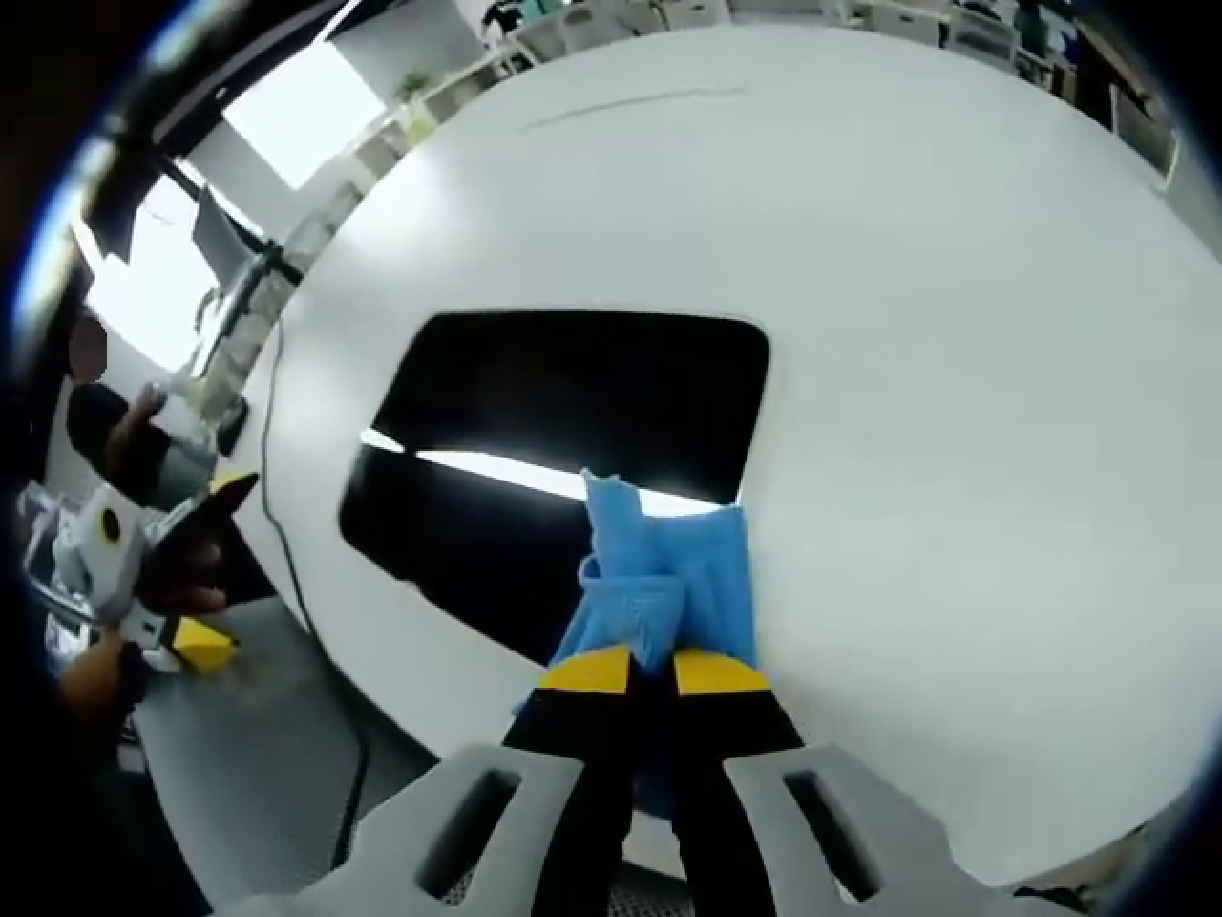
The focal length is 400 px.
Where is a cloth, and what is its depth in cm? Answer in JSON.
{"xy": [663, 581], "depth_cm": 10.6}
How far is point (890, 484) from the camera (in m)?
0.13
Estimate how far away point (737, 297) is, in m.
0.17
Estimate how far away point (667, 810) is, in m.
0.09
